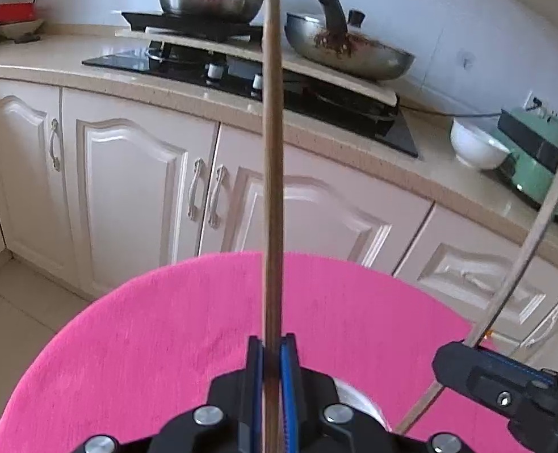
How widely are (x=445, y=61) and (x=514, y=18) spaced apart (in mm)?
293

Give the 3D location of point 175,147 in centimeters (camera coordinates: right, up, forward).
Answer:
(-19.7, 15.4, 63.7)

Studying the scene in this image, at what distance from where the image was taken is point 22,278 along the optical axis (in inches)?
39.68

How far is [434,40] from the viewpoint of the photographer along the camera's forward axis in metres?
0.859

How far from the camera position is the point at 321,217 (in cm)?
63.5

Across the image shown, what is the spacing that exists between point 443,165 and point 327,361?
0.494m

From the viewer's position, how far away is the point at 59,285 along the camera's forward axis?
1040mm

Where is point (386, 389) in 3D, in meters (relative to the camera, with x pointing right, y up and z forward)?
(0.102, -0.149, 0.290)

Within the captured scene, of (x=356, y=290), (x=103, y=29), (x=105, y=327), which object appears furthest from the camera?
(x=103, y=29)

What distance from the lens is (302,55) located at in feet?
2.332

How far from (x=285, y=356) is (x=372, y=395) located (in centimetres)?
22.7

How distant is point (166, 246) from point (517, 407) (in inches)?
30.50

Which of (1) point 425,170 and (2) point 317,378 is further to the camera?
(1) point 425,170

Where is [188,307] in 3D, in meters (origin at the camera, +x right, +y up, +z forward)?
(-0.084, -0.075, 0.311)

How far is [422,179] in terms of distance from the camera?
1.765ft

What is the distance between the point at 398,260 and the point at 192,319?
457 mm

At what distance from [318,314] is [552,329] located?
671mm

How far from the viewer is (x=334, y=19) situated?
51.7 centimetres

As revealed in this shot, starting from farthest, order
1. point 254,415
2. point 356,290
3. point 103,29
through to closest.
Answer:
point 103,29
point 356,290
point 254,415

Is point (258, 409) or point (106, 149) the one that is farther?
point (106, 149)

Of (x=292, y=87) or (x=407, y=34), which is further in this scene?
(x=407, y=34)

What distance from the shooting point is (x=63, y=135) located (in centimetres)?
68.7

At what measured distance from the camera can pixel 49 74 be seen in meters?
0.601
